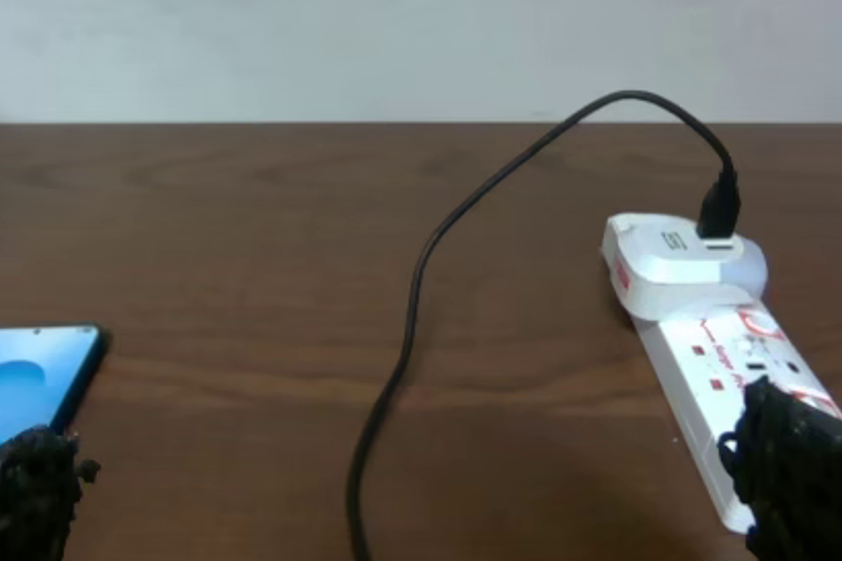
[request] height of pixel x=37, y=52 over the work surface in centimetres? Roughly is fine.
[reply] 7
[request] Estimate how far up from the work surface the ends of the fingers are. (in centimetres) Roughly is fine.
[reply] 16
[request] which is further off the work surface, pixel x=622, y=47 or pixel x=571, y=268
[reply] pixel x=622, y=47
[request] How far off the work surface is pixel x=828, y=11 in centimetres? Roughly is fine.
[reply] 10
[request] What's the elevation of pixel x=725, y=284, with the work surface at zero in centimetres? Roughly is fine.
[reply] 5
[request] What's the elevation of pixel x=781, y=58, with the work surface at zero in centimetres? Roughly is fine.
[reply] 6
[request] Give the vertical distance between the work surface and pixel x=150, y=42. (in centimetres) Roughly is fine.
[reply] 8
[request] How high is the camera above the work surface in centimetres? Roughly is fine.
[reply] 24
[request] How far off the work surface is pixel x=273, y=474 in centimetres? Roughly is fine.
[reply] 0
